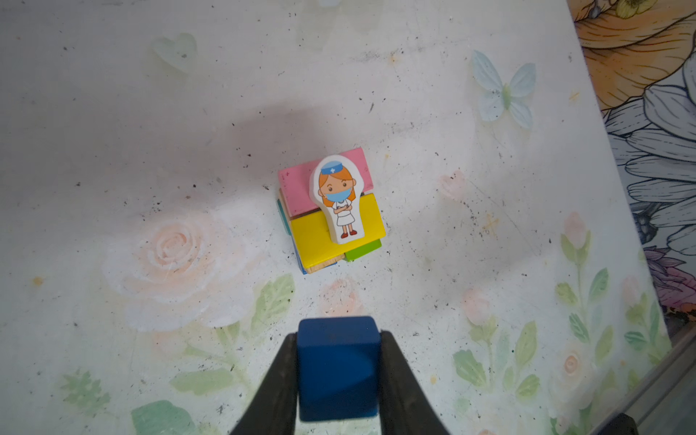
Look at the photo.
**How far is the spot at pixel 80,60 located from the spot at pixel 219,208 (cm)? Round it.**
15 centimeters.

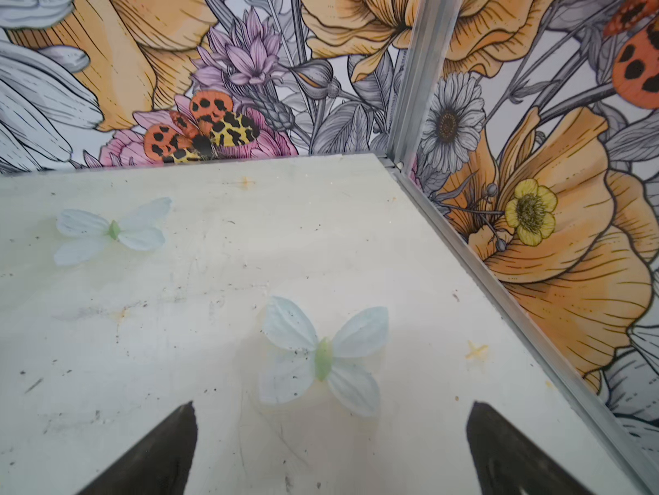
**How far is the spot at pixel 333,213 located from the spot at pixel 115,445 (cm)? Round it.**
26 centimeters.

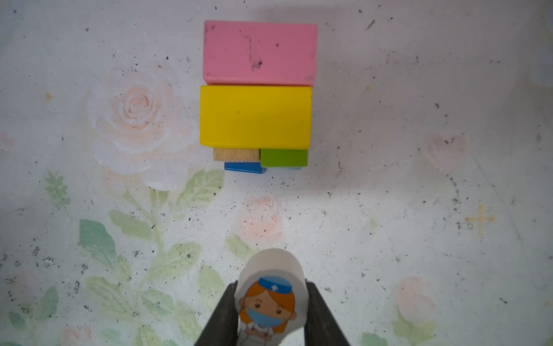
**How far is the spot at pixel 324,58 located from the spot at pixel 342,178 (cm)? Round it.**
10 centimeters.

